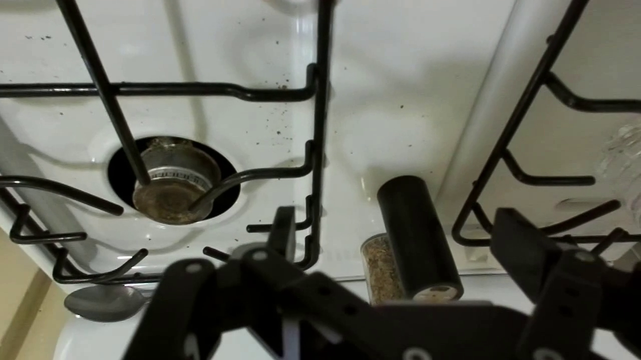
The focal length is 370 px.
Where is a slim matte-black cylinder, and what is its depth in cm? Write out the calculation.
Pixel: (426, 266)
Edges: (392, 249), (444, 232)
Span in the image = sqrt((444 - 392)**2 + (249 - 232)**2) = 55 px
True span ~ 3.9 cm
Distance = focal length * true span / span in the image = 370 * 3.9 / 55 = 26.2 cm
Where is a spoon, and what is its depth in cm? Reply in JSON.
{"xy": [103, 303], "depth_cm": 34.3}
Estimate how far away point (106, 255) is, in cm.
36.7
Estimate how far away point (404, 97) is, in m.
0.237
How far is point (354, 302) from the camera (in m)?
0.088
